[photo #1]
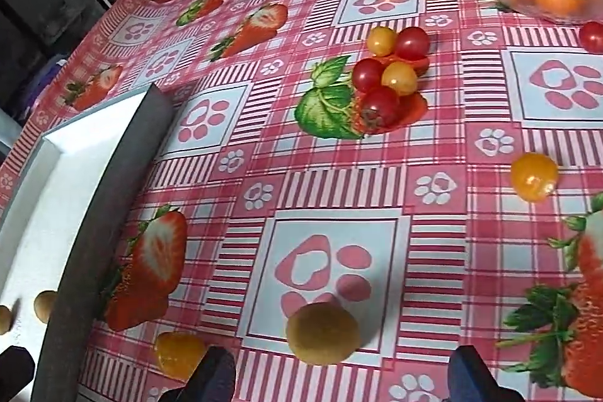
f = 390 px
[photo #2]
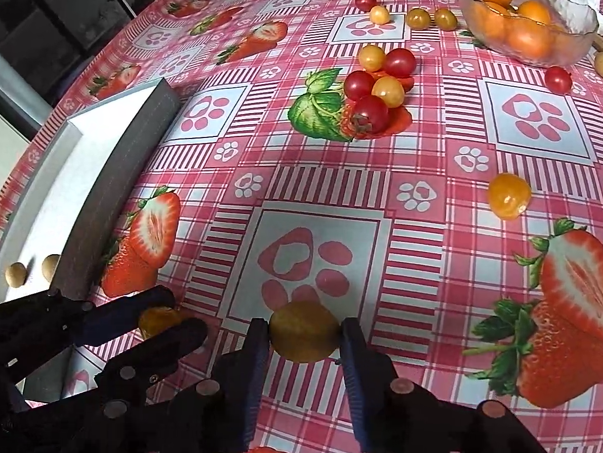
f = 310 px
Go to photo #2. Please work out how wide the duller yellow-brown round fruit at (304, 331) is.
Approximately 2.6 centimeters.
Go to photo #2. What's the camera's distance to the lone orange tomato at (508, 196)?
The camera is 11.4 centimeters from the lone orange tomato at (508, 196).
